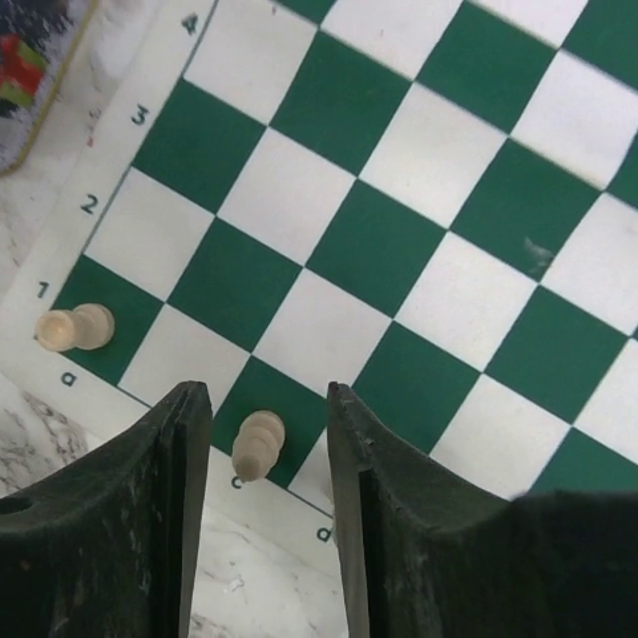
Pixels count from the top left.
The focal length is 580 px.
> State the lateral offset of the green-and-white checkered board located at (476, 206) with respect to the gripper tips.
Right 0.07 m
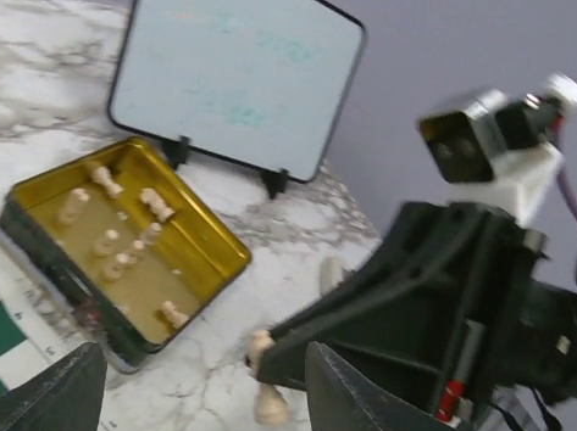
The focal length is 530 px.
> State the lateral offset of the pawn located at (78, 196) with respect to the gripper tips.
Left 0.12 m
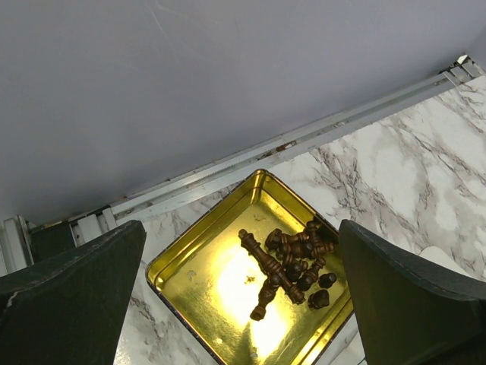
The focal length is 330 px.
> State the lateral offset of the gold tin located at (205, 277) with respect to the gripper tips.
Left 0.05 m
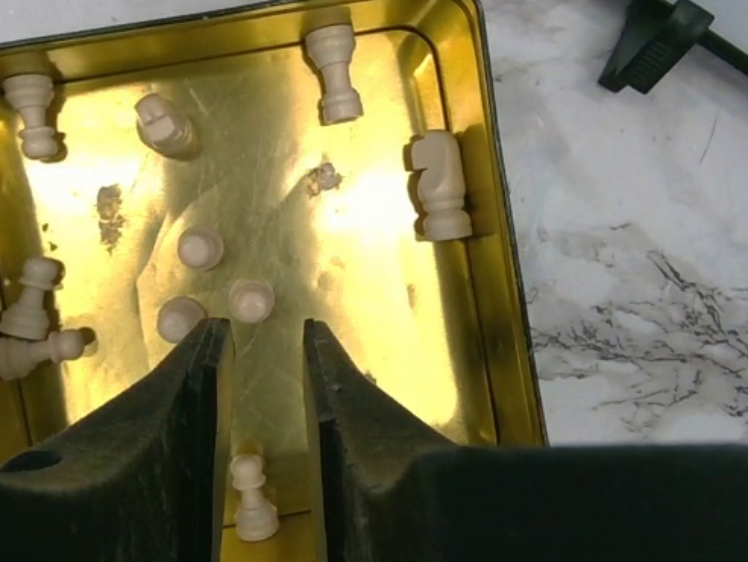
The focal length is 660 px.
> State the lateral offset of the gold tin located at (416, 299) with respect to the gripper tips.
Right 0.05 m
